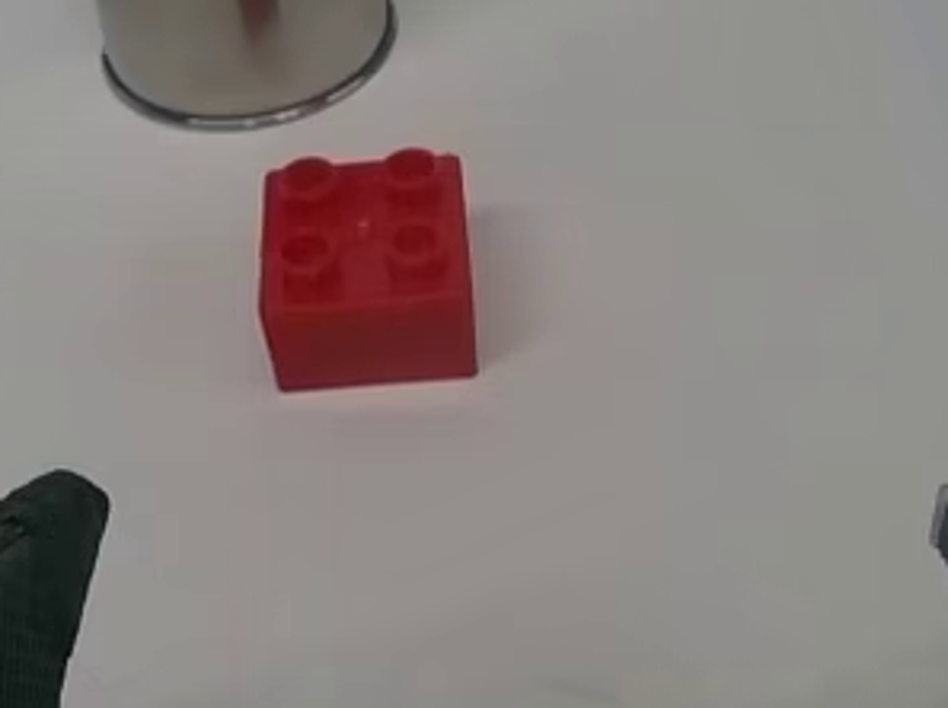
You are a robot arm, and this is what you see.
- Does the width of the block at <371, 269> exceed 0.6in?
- Yes.
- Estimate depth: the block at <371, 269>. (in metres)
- 0.183m.
